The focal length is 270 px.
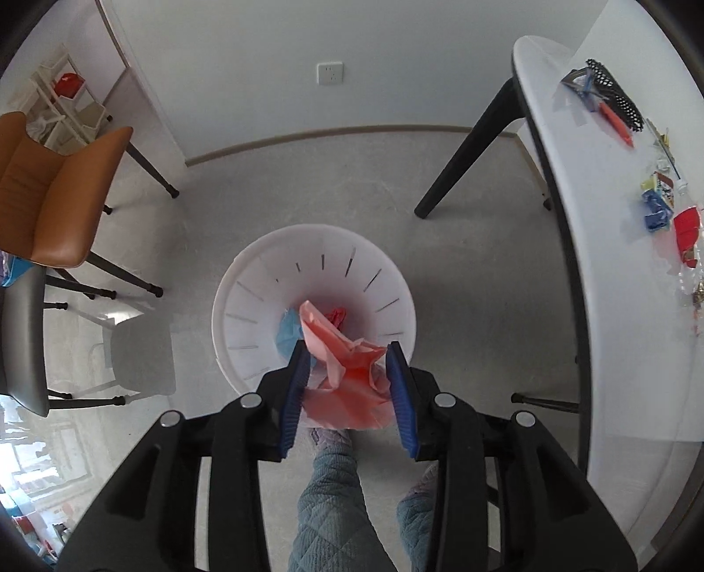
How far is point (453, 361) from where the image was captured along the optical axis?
84.7 centimetres

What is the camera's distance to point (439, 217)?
972 millimetres

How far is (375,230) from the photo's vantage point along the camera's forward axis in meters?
0.940

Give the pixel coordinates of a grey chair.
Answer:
(21, 342)

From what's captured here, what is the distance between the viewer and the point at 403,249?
0.929 meters

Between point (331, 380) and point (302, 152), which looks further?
point (302, 152)

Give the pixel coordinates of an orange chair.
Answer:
(61, 193)

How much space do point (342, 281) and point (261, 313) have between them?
0.491 ft

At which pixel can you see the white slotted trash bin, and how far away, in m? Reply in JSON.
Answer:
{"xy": [246, 282], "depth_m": 0.364}

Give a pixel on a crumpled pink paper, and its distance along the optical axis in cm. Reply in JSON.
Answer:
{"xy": [347, 373], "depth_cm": 11.4}

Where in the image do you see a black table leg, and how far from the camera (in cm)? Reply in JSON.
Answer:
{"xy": [467, 153], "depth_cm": 56.9}

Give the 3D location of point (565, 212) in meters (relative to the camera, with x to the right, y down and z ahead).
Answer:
(0.143, -0.048, 0.130)

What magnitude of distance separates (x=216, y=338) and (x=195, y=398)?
0.665 m

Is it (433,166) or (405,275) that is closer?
(405,275)

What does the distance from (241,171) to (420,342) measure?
936mm

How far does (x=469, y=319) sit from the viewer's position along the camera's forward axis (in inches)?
34.86

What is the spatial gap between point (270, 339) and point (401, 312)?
0.255 m

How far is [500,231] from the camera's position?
0.982 metres

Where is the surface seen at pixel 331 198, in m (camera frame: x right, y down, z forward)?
(-0.058, -0.324, 0.959)

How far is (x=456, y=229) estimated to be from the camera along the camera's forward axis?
966mm

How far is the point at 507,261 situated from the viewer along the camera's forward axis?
0.951 metres

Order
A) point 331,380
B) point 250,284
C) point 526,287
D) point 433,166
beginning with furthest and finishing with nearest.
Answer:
point 433,166, point 526,287, point 250,284, point 331,380
